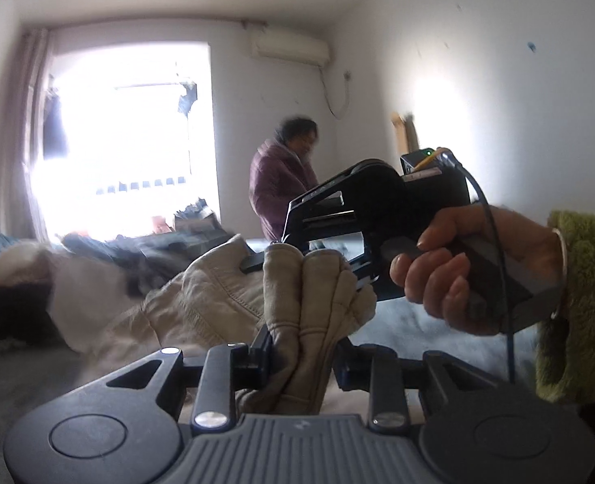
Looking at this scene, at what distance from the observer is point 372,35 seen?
216.0cm

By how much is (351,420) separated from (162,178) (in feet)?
8.82

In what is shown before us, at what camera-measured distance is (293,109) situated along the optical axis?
103.52 inches

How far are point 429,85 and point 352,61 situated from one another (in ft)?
2.95

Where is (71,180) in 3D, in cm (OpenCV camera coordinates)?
(-183.6, -53.9, 192.8)

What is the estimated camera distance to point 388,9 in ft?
6.29

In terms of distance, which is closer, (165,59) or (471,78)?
(471,78)

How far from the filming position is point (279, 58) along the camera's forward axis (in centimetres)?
252.9

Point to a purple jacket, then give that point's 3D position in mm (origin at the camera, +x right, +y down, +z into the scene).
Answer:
[282, 190], at (-75, -265, 1549)

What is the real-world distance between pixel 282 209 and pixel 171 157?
1471mm

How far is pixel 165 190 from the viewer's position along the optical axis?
2.42 meters

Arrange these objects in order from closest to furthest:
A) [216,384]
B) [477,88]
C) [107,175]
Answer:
[216,384]
[477,88]
[107,175]

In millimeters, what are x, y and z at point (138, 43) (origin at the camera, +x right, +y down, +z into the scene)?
(-1392, -1770, 1958)

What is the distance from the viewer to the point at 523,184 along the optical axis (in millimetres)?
1439

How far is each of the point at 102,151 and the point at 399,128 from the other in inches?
96.00

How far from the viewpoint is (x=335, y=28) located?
248.5cm

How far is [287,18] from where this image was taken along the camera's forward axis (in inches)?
94.51

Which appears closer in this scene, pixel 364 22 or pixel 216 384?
pixel 216 384
